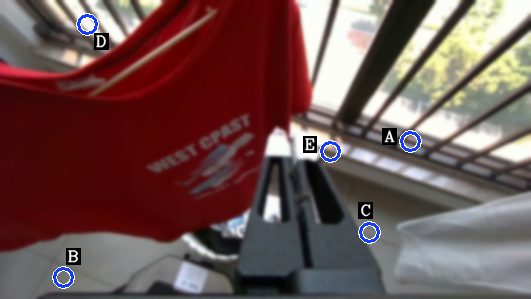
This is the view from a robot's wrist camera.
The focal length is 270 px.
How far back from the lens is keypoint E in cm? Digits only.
108.2

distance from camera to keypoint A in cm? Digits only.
103.7

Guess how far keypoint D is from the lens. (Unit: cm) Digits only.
117.8

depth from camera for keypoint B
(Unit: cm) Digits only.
123.8

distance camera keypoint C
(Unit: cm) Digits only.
121.1

